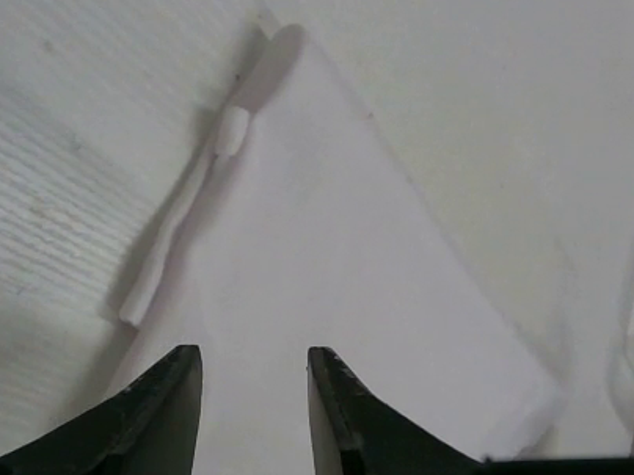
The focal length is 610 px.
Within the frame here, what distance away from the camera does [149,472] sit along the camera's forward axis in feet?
0.296

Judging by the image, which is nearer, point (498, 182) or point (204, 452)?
point (204, 452)

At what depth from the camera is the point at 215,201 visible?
201 millimetres

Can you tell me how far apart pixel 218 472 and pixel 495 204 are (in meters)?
0.244

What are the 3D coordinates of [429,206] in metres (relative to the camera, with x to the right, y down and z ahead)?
(0.056, -0.015, 0.315)

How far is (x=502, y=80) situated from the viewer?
14.78 inches

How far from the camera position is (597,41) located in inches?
20.05

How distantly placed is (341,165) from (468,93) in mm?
121

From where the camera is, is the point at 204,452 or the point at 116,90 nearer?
the point at 116,90

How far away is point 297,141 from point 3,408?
0.135m

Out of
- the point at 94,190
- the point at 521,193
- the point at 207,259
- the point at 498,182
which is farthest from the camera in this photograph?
the point at 521,193

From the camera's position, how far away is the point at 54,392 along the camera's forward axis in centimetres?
16.0

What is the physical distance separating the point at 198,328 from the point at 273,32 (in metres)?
0.107

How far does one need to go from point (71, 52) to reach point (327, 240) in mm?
124

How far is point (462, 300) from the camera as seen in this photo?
353 millimetres

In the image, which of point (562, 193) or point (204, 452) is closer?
point (204, 452)

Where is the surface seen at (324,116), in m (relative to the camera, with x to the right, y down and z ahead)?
(0.002, -0.046, 0.241)

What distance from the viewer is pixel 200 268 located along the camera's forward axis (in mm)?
196

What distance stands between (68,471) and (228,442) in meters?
0.150

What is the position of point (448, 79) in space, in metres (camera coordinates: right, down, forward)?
(0.066, -0.079, 0.323)

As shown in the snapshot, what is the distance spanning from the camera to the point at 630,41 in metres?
0.589

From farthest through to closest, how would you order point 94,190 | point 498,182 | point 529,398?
point 529,398
point 498,182
point 94,190

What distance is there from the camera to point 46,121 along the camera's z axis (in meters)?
0.156
